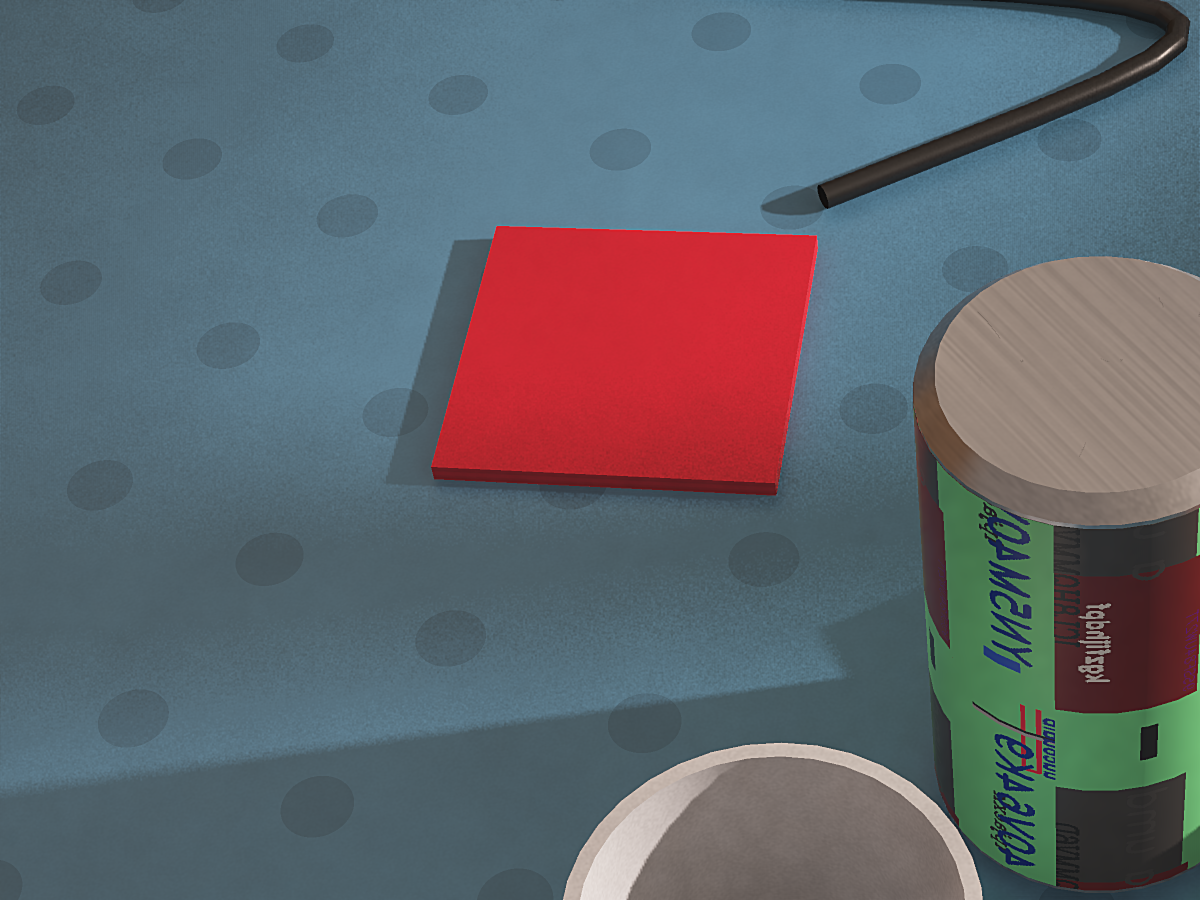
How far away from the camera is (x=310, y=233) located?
74.9 cm

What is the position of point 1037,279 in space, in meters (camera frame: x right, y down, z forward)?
(0.081, -0.031, 0.536)

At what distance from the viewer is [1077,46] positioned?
0.762 meters

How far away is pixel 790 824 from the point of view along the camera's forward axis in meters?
0.532

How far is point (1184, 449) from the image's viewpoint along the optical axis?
505 mm

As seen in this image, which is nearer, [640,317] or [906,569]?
[906,569]

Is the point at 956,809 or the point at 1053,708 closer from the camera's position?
the point at 1053,708

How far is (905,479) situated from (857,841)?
0.156 m

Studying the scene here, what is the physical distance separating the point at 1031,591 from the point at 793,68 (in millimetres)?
282

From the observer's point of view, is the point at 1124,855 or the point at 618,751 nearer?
the point at 1124,855

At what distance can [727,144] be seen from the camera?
753 millimetres

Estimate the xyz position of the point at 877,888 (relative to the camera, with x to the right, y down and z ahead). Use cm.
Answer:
(5.1, 8.0, 53.4)

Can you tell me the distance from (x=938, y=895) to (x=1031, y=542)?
0.212ft

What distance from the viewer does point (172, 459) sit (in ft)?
2.302

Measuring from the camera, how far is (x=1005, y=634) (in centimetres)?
53.3

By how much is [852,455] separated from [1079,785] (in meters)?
0.138

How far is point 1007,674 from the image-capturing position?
542mm

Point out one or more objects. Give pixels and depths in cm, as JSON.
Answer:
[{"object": "tile", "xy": [630, 360], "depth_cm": 69.9}]
